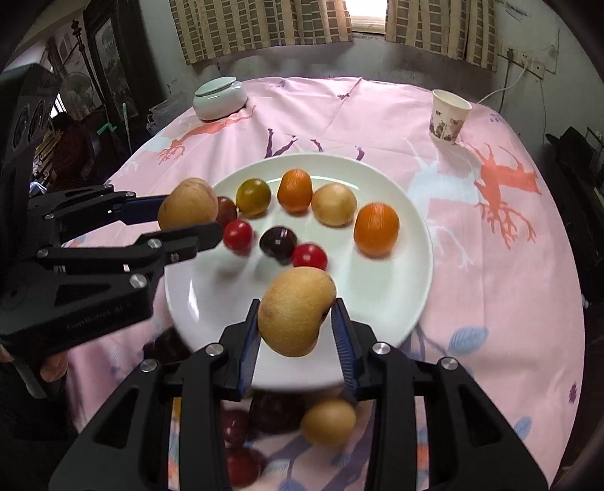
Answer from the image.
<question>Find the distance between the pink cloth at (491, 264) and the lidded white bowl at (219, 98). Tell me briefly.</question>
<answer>roughly 23.0 inches</answer>
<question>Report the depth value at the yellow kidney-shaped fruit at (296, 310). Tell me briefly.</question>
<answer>The camera is 3.6 inches from the yellow kidney-shaped fruit at (296, 310).</answer>
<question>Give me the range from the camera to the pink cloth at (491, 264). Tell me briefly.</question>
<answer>About 7.3 inches from the camera.</answer>
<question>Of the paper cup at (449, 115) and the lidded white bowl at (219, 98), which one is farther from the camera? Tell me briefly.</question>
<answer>The lidded white bowl is deeper.</answer>
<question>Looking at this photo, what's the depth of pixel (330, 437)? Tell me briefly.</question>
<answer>I'd estimate 4.6 inches.</answer>
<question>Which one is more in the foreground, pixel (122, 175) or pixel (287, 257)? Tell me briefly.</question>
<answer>Pixel (287, 257), I think.</answer>
